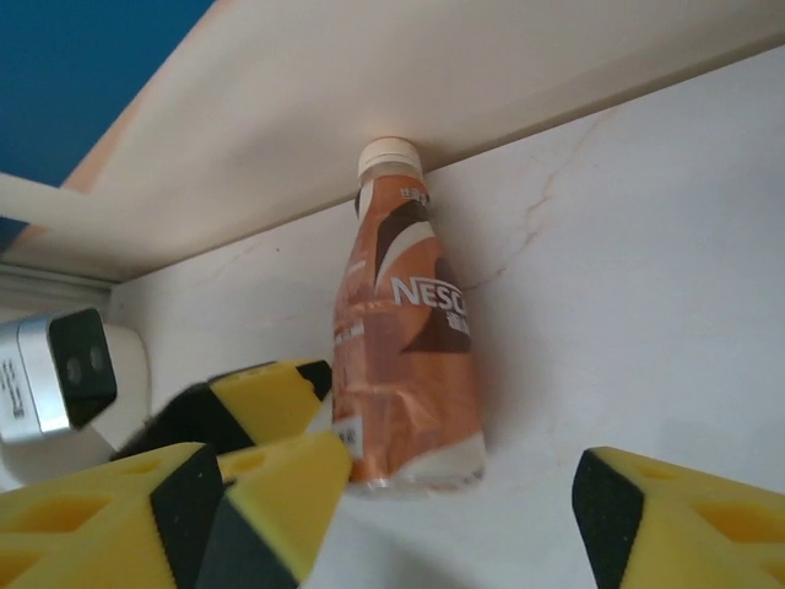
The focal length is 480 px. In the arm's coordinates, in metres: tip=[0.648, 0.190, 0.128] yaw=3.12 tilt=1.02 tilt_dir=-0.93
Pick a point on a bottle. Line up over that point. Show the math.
Bottle: at (405, 368)
Going straight down, the gripper lands at: (611, 451)
Offset right in the picture ≈ -0.050 m
Offset up in the picture ≈ 0.028 m
Picture right, in the arm's axes = (cos(yaw), sin(yaw)) = (cos(3.12), sin(3.12)) = (-1.000, 0.022)
Picture up, in the arm's axes = (-sin(yaw), cos(yaw)) = (-0.022, -1.000)
Move = offset right × picture right + offset up × picture up = -0.050 × (-1.000, 0.022) + 0.028 × (-0.022, -1.000) = (0.049, -0.029) m
New position = tip + move = (0.648, 0.190) + (0.049, -0.029) = (0.697, 0.161) m
Distance to move = √(0.049² + (-0.029)²) = 0.057 m
Lined up before the move (within 0.02 m)? 0.057 ≥ 0.02, so no
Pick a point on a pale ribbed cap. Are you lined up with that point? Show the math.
Pale ribbed cap: at (388, 147)
Going straight down, the gripper lands at: (611, 451)
Offset right in the picture ≈ -0.081 m
Offset up in the picture ≈ 0.141 m
Picture right, in the arm's axes = (cos(yaw), sin(yaw)) = (cos(3.12), sin(3.12)) = (-1.000, 0.022)
Picture up, in the arm's axes = (-sin(yaw), cos(yaw)) = (-0.022, -1.000)
Move = offset right × picture right + offset up × picture up = -0.081 × (-1.000, 0.022) + 0.141 × (-0.022, -1.000) = (0.078, -0.143) m
New position = tip + move = (0.648, 0.190) + (0.078, -0.143) = (0.726, 0.047) m
Distance to move = √(0.078² + (-0.143)²) = 0.163 m
Lined up (within 0.02 m)? 0.163 ≥ 0.02, so no
